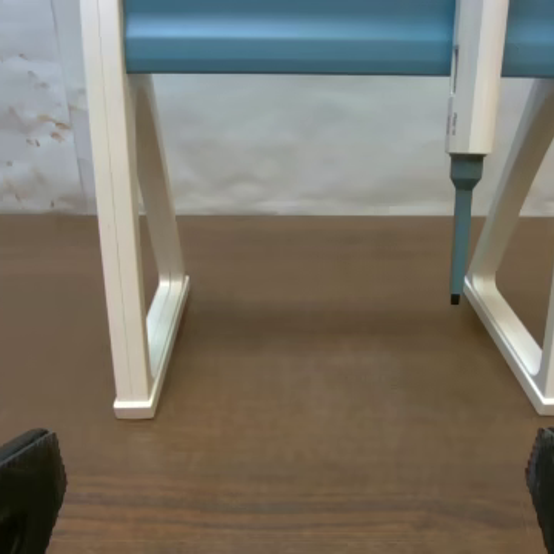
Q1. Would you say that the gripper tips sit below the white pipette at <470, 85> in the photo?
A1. yes

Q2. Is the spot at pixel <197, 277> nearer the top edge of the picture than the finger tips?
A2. yes

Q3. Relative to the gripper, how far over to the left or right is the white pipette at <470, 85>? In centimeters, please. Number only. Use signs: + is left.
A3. -8.7

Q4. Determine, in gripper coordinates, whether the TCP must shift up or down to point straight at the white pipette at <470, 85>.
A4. up

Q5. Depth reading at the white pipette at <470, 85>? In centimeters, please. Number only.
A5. 26.2

